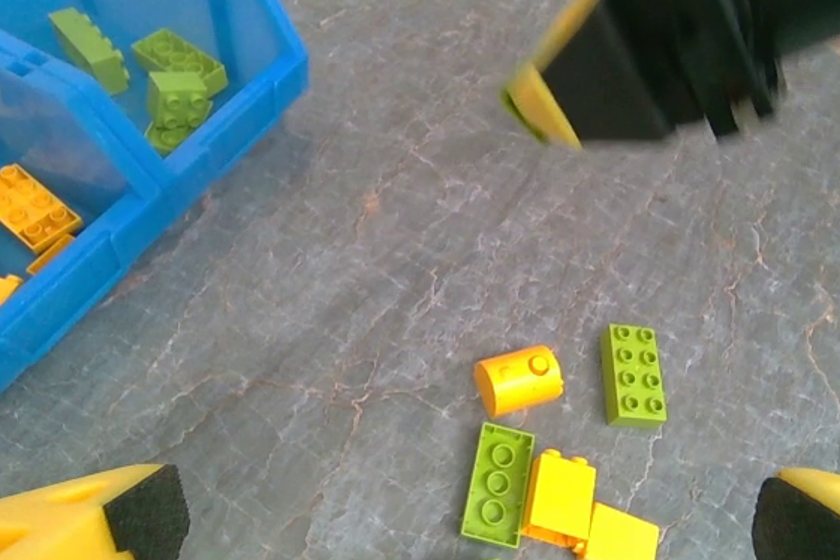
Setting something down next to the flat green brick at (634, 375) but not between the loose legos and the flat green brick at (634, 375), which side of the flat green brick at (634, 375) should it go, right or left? Right.
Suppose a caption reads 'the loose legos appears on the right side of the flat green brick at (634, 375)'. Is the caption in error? Yes.
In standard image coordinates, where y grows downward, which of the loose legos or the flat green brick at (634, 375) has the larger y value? The loose legos.
